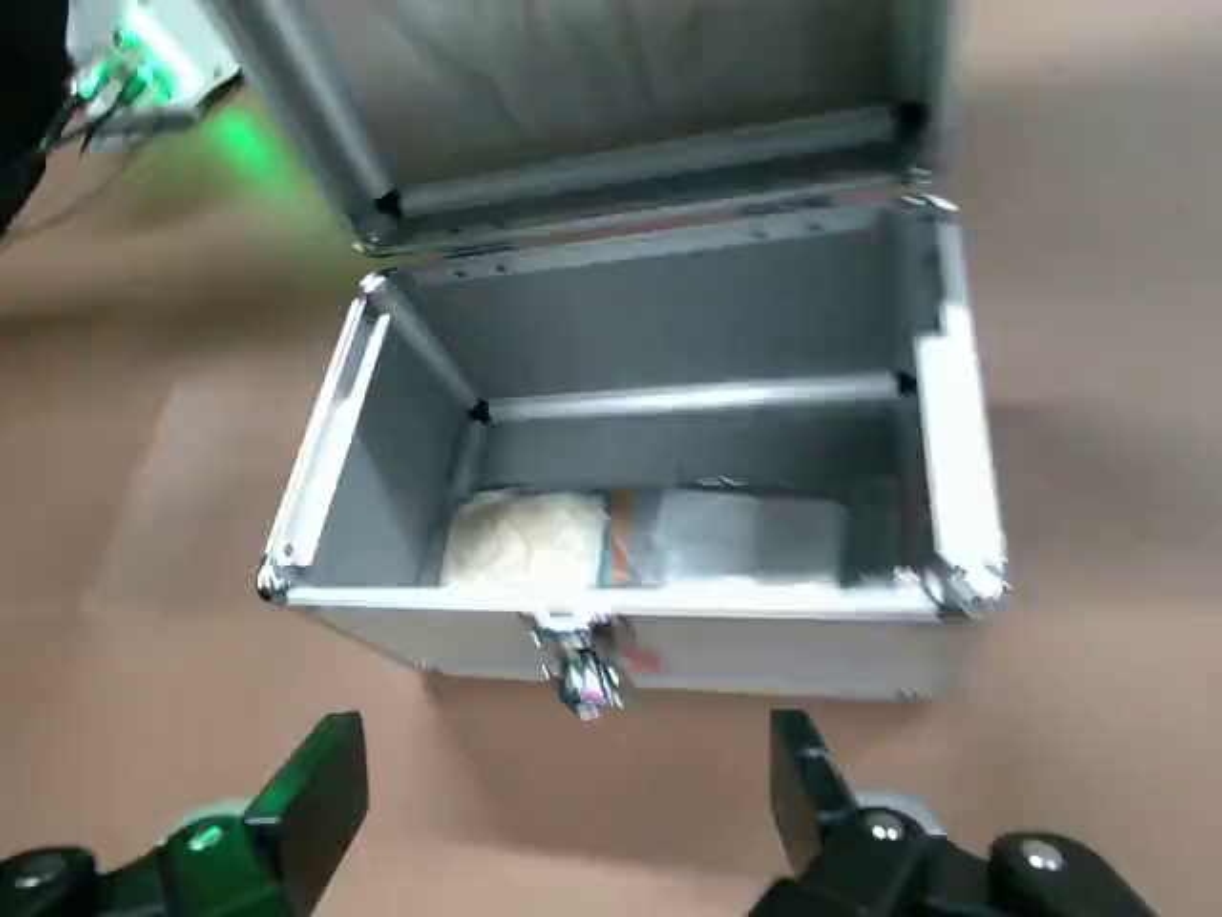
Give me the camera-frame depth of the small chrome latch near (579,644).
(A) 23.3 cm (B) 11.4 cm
A
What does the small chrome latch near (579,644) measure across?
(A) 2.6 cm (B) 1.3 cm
A
